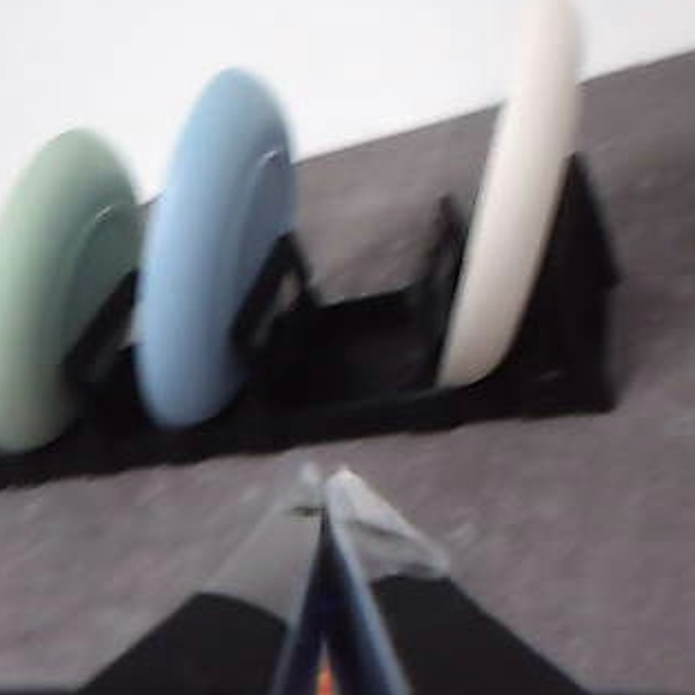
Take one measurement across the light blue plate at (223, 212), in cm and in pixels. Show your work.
Physical span ~ 17.8 cm
Edge pixels: (157, 420), (265, 87)
Apparent span = sqrt((265 - 157)**2 + (420 - 87)**2) = 350 px
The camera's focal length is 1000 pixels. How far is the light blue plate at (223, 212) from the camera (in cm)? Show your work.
Distance from the camera = focal length * physical span / apparent span = 1000 * 17.8 / 350 = 50.9 cm
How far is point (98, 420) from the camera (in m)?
0.580
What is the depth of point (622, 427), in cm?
45.3
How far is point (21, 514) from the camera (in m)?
0.596
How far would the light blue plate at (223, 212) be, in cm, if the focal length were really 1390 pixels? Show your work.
Distance from the camera = focal length * physical span / apparent span = 1390 * 17.8 / 350 = 70.7 cm
